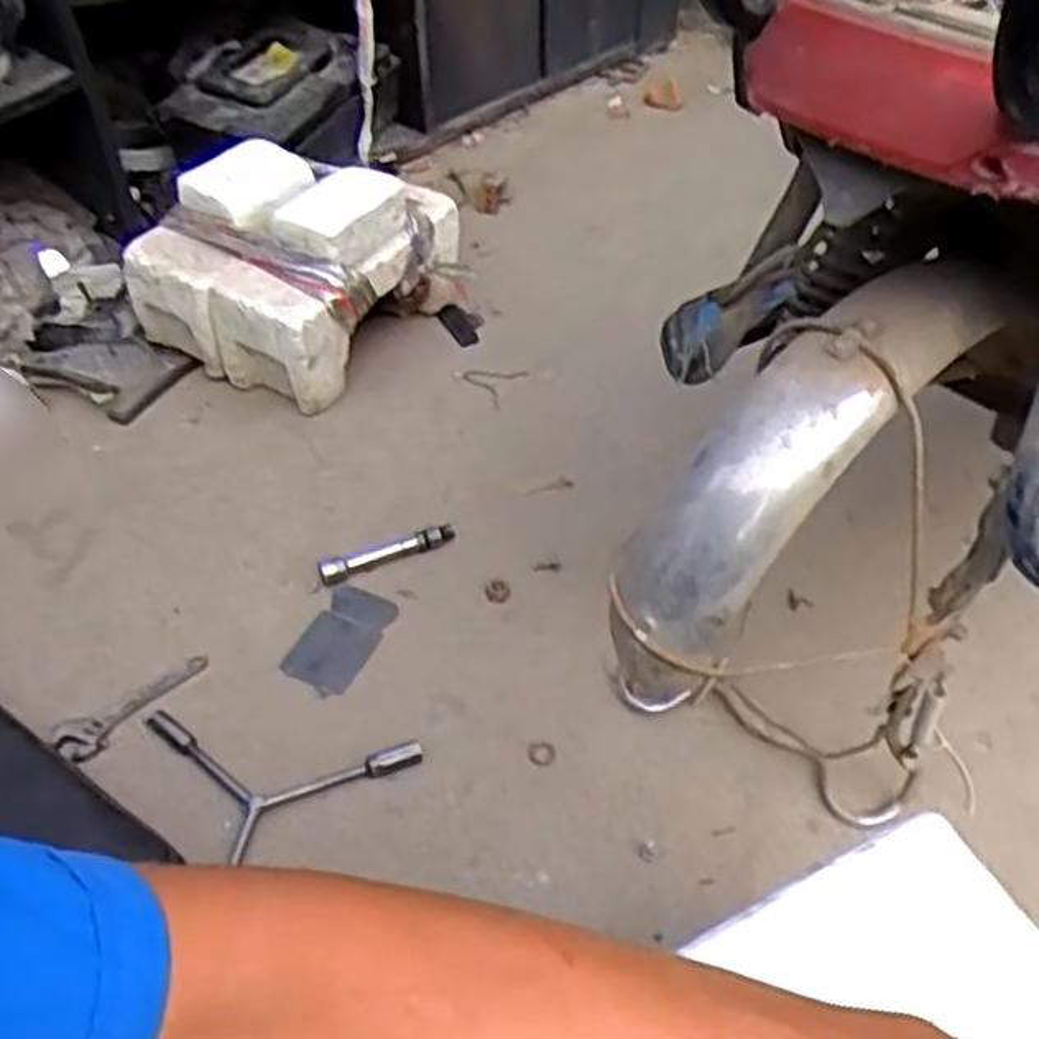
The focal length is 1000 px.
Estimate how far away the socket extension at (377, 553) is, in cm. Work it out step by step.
Edge pixels: (319, 576), (454, 531)
Real span parallel to the image plane ≈ 14.3 cm
Span in the image = √((454 - 319)² + (576 - 531)²) = 142 px
Depth = focal length · real span / span in the image = 1000 · 14.3 / 142 = 100.7 cm
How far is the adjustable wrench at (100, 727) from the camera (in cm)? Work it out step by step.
Edge pixels: (49, 744), (209, 663)
Real span parallel to the image plane ≈ 15.7 cm
Span in the image = √((209 - 49)² + (744 - 663)²) = 179 px
Depth = focal length · real span / span in the image = 1000 · 15.7 / 179 = 87.7 cm
